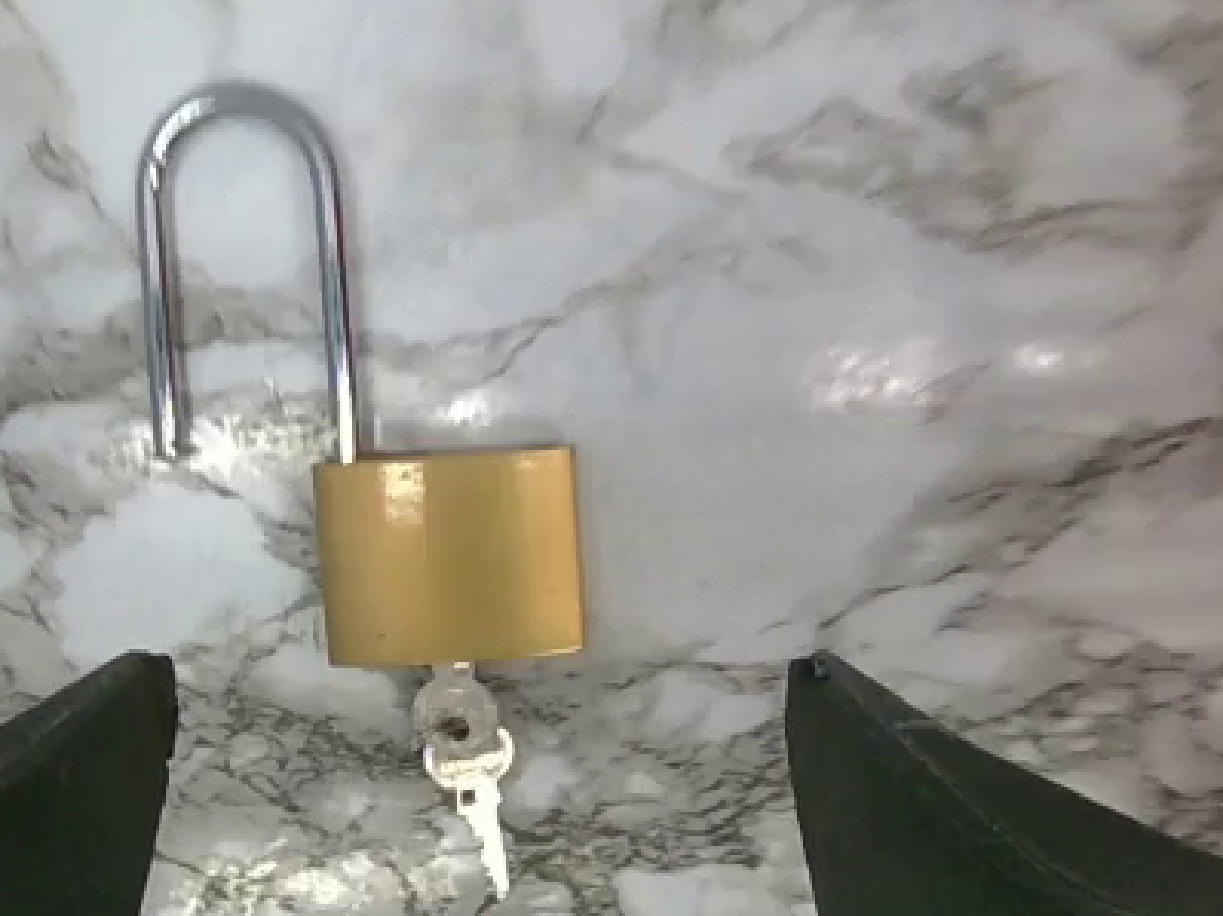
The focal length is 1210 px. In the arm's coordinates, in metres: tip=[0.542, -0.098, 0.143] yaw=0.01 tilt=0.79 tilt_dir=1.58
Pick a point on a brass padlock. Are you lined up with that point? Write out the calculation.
Brass padlock: at (449, 549)
Where the gripper would land if lowered vertically: (499, 569)
Gap right in the picture ≈ -0.011 m
Gap up in the picture ≈ 0.005 m
Picture right, in the arm's axes = (cos(yaw), sin(yaw)) = (cos(0.01), sin(0.01)) = (1.000, 0.010)
Picture up, in the arm's axes = (-sin(yaw), cos(yaw)) = (-0.010, 1.000)
Move = gap right × picture right + gap up × picture up = -0.011 × (1.000, 0.010) + 0.005 × (-0.010, 1.000) = (-0.011, 0.005) m
New position = tip + move = (0.542, -0.098) + (-0.011, 0.005) = (0.531, -0.093) m
Length of the move = √((-0.011)² + 0.005²) = 0.012 m
Lined up (within 0.02 m)? 0.012 < 0.02, so yes
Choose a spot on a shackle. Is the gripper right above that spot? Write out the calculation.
Shackle: at (225, 99)
Where the gripper would land if lowered vertically: (499, 569)
Gap right in the picture ≈ -0.060 m
Gap up in the picture ≈ 0.103 m
Picture right, in the arm's axes = (cos(yaw), sin(yaw)) = (cos(0.01), sin(0.01)) = (1.000, 0.010)
Picture up, in the arm's axes = (-sin(yaw), cos(yaw)) = (-0.010, 1.000)
Move = gap right × picture right + gap up × picture up = -0.060 × (1.000, 0.010) + 0.103 × (-0.010, 1.000) = (-0.061, 0.102) m
New position = tip + move = (0.542, -0.098) + (-0.061, 0.102) = (0.481, 0.004) m
Length of the move = √((-0.061)² + 0.102²) = 0.119 m
Lined up (within 0.02 m)? 0.119 ≥ 0.02, so no
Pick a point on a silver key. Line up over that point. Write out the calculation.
Silver key: at (476, 773)
Where the gripper would land if lowered vertically: (499, 569)
Gap right in the picture ≈ -0.006 m
Gap up in the picture ≈ -0.049 m
Picture right, in the arm's axes = (cos(yaw), sin(yaw)) = (cos(0.01), sin(0.01)) = (1.000, 0.010)
Picture up, in the arm's axes = (-sin(yaw), cos(yaw)) = (-0.010, 1.000)
Move = gap right × picture right + gap up × picture up = -0.006 × (1.000, 0.010) + (-0.049) × (-0.010, 1.000) = (-0.006, -0.049) m
New position = tip + move = (0.542, -0.098) + (-0.006, -0.049) = (0.536, -0.147) m
Length of the move = √((-0.006)² + (-0.049)²) = 0.049 m
Already lined up (within 0.02 m)? 0.049 ≥ 0.02, so no
